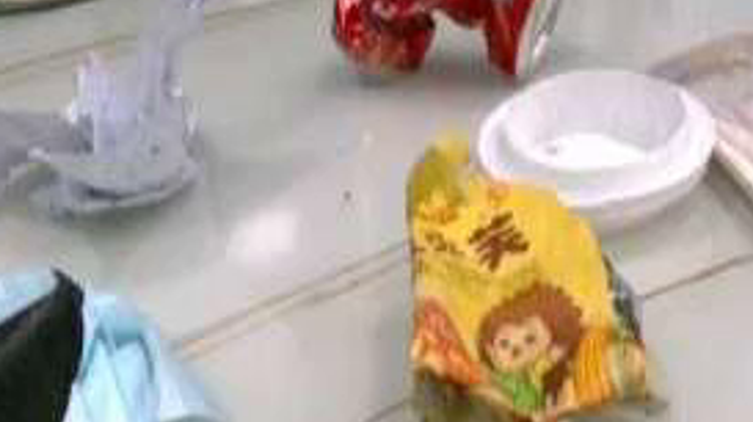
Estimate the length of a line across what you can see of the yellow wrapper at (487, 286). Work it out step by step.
True size ~ 6.8 cm
Edges: (410, 288), (626, 284)
Size in the image = sqrt((626 - 410)**2 + (288 - 284)**2) = 216 px
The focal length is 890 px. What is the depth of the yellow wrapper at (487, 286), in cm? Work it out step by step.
Distance from the camera = focal length * true size / size in the image = 890 * 6.8 / 216 = 28.0 cm
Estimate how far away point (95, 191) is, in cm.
41.0
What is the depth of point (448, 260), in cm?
29.6
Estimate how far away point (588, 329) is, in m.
0.271
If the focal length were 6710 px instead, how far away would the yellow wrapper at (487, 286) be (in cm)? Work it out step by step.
Distance from the camera = focal length * true size / size in the image = 6710 * 6.8 / 216 = 211.2 cm
